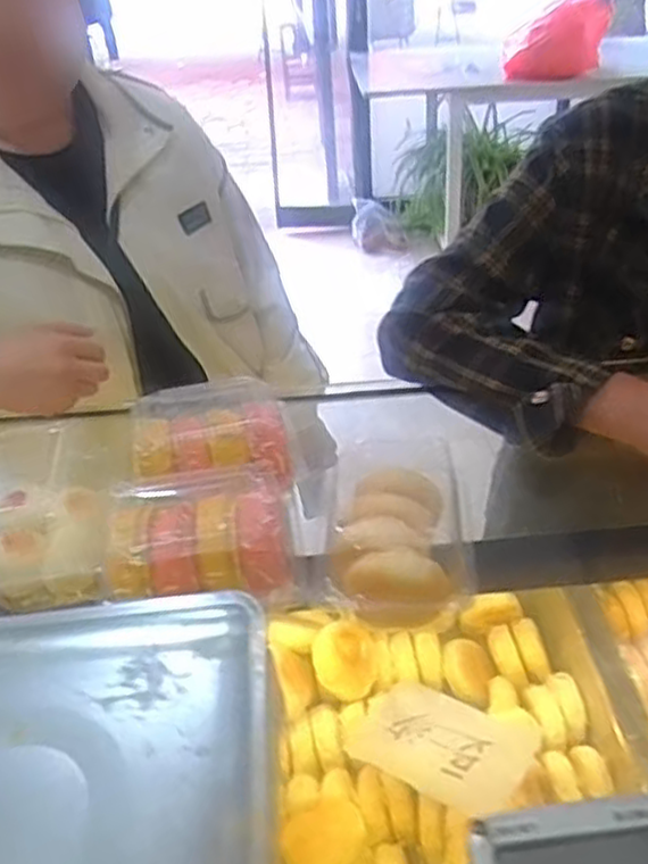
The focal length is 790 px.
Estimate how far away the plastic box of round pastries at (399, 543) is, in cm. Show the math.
Endpoints: (399, 439), (399, 626)
Real span ≈ 13.0 cm
Apparent span = 626 - 439 = 187 px
Distance from the camera = focal length * real span / apparent span = 790 * 13.0 / 187 = 54.9 cm
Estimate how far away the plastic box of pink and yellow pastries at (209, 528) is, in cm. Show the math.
Endpoints: (105, 542), (293, 542)
Real span ≈ 12.9 cm
Apparent span = 293 - 105 = 188 px
Distance from the camera = focal length * real span / apparent span = 790 * 12.9 / 188 = 54.2 cm
